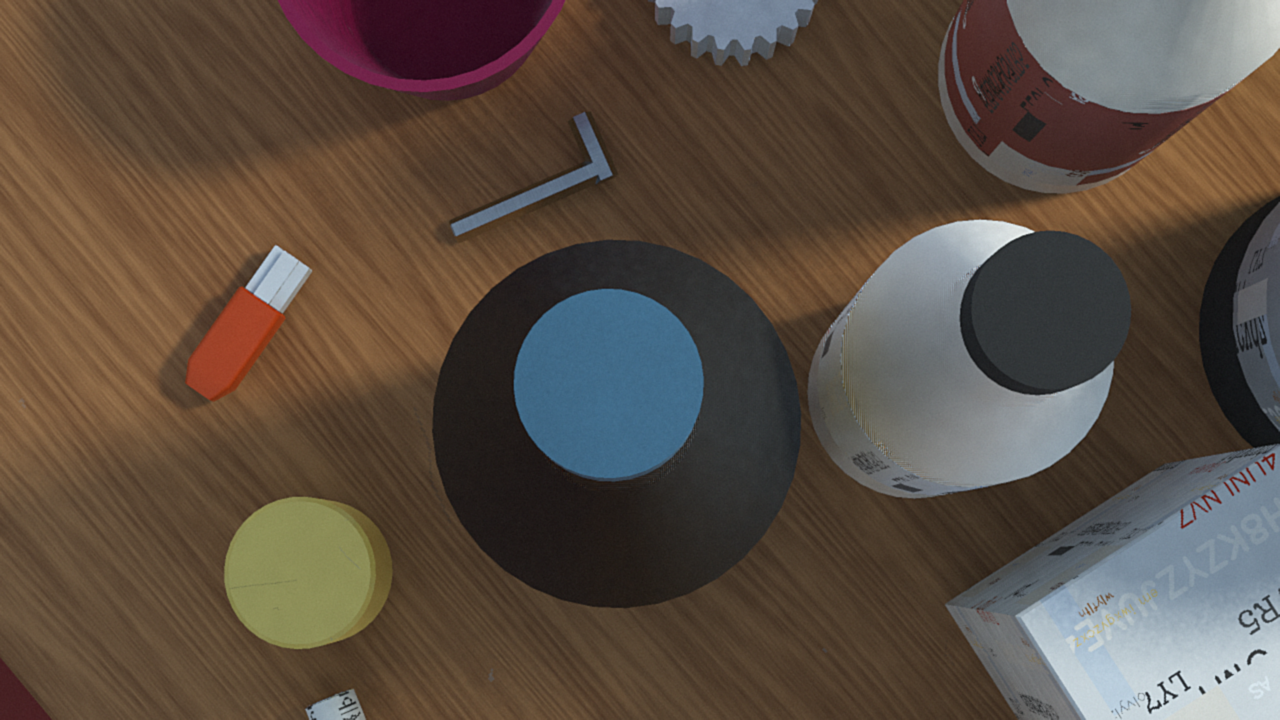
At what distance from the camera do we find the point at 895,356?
0.522 m

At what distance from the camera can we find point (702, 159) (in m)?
0.687

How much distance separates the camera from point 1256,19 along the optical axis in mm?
525

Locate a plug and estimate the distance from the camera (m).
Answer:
(245, 326), 0.672 m

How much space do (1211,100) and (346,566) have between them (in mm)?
250

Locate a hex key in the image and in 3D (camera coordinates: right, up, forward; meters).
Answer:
(545, 188), at (-0.027, 0.048, 0.680)

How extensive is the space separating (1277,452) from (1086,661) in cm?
6.5

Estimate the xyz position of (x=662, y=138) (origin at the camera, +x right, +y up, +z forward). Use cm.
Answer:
(0.6, 6.3, 68.8)

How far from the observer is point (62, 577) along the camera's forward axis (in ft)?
2.223

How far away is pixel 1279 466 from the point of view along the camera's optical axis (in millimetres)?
549

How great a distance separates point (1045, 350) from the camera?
0.451m

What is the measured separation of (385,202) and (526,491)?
244 mm

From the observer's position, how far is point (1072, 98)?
56.7 cm

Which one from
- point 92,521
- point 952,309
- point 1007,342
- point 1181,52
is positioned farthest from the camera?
point 92,521

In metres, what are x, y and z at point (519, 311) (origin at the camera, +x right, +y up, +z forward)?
(-0.024, 0.010, 0.473)

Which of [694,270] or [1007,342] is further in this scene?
[694,270]

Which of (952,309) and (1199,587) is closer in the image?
(952,309)

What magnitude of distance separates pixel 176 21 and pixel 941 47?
220mm

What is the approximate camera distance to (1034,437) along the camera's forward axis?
0.520 meters
